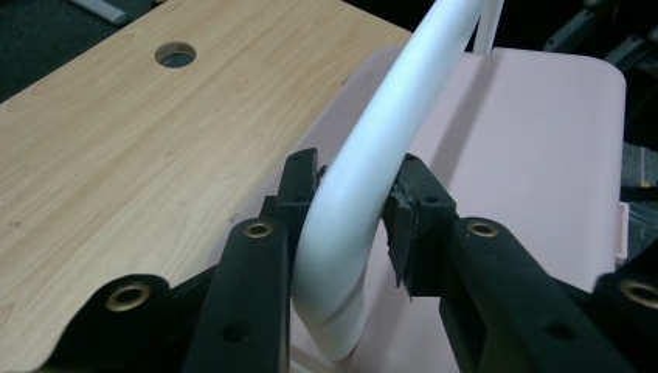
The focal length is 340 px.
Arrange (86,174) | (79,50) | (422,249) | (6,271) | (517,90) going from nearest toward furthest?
(422,249), (517,90), (6,271), (86,174), (79,50)

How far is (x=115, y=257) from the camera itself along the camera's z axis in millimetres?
290

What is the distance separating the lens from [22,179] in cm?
31.6

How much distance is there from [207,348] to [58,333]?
0.969ft

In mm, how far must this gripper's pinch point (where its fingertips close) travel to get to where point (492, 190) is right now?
136

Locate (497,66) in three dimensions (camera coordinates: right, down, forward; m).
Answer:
(0.123, -0.088, 0.244)

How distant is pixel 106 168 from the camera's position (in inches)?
13.11

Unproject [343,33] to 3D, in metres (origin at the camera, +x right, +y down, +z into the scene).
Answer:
(0.021, -0.225, 0.494)

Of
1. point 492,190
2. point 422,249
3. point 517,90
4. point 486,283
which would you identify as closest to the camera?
point 486,283

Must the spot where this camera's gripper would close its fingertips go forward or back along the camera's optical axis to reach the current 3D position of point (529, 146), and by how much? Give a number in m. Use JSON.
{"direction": "forward", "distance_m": 0.108}

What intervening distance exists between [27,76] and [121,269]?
136.3 cm

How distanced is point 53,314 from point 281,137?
255 millimetres

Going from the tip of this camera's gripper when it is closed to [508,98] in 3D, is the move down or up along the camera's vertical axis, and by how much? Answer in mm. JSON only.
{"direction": "up", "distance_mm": 56}

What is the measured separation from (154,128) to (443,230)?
0.36 meters

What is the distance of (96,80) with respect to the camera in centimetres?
39.0

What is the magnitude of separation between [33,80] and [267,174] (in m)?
1.35

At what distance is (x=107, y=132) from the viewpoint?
354 millimetres

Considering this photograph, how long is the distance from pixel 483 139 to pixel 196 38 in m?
0.40

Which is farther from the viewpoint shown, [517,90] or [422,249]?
[517,90]

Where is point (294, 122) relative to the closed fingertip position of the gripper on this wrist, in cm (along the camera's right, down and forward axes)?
(-4.6, -7.1, 28.8)

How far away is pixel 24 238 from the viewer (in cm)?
28.9

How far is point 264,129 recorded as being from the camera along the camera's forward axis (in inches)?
15.13

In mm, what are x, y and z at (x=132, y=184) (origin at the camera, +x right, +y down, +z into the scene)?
(-192, -3, 328)

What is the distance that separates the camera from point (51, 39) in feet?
4.26

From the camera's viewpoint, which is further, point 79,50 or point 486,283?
point 79,50

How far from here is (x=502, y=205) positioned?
0.654ft

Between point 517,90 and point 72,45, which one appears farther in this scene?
point 72,45
